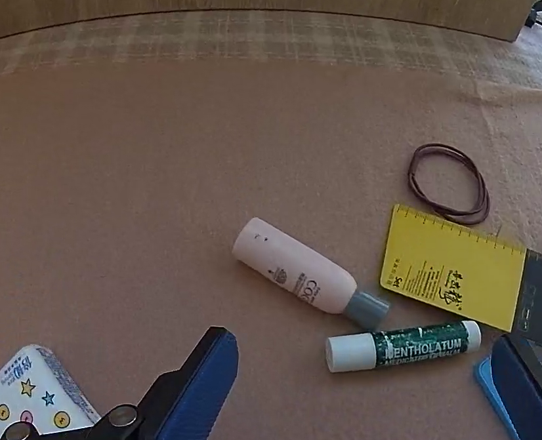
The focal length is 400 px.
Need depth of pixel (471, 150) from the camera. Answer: Approximately 22.7 cm.
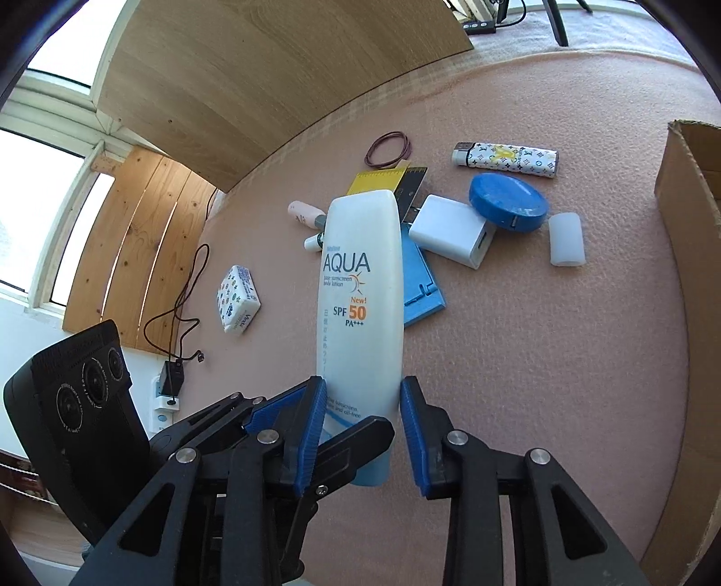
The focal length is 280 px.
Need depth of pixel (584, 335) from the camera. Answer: Approximately 11.4 cm.
